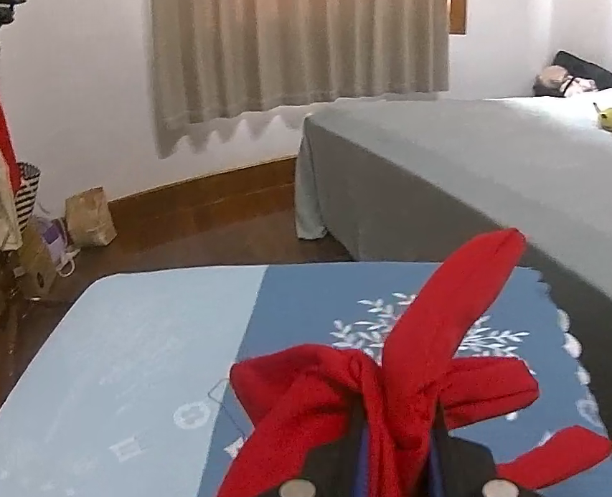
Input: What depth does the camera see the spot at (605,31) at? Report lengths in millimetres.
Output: 2204 mm
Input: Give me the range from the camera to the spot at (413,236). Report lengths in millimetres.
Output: 1088 mm
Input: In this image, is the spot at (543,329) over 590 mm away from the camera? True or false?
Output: false
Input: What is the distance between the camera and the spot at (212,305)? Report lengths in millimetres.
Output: 490 mm
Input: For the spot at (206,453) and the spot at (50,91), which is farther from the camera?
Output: the spot at (50,91)
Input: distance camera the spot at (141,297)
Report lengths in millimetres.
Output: 527 mm
